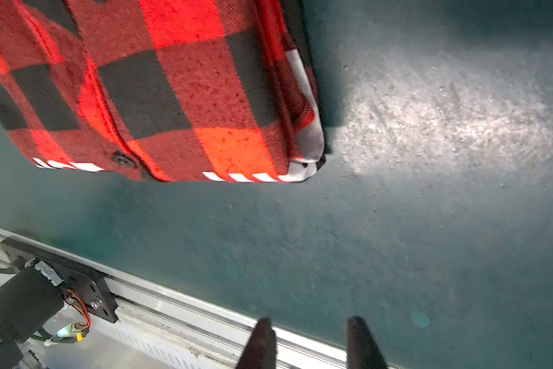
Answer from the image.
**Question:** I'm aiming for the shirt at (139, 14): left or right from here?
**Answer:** left

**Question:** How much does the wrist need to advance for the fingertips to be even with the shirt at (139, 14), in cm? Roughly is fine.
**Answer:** about 10 centimetres

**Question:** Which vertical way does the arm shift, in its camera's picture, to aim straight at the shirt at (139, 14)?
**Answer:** up

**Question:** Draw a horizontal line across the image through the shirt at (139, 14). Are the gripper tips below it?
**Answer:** yes

